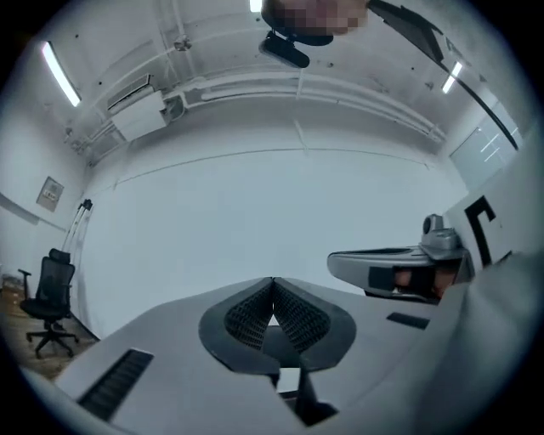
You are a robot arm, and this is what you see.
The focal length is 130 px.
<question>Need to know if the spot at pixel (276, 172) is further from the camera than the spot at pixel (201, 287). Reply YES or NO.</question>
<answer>YES.</answer>
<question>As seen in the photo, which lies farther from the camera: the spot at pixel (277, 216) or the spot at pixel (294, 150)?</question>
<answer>The spot at pixel (294, 150).</answer>
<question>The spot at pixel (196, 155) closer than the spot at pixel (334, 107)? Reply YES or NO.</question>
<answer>YES.</answer>
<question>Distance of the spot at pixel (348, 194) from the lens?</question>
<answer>About 1.2 meters.</answer>
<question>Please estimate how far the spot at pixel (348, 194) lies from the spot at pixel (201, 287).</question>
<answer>About 1.5 meters.</answer>
